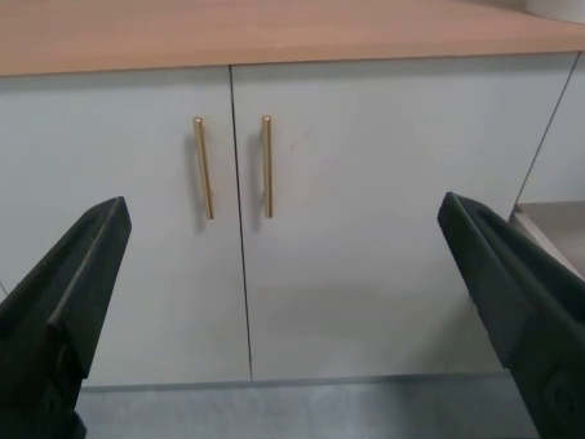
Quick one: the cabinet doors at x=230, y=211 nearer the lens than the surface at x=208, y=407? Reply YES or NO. YES
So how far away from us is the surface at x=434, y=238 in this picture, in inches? Estimated at 26.0 in.
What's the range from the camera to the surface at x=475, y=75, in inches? The camera is 19.8 in from the surface at x=475, y=75.
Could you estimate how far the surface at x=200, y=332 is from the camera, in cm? Roughly 75.2 cm from the viewpoint.
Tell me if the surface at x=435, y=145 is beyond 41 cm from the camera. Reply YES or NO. YES
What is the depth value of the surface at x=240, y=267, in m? 0.661 m or so.
